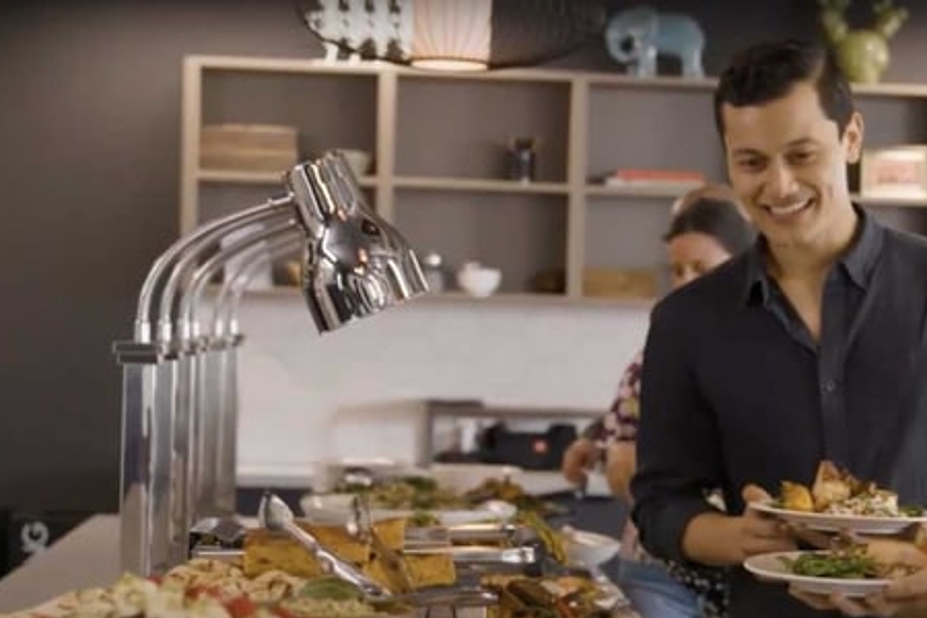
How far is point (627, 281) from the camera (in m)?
7.54
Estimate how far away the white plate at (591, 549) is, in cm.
398.6
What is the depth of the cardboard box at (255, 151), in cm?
732.4
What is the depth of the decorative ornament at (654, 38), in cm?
749.6
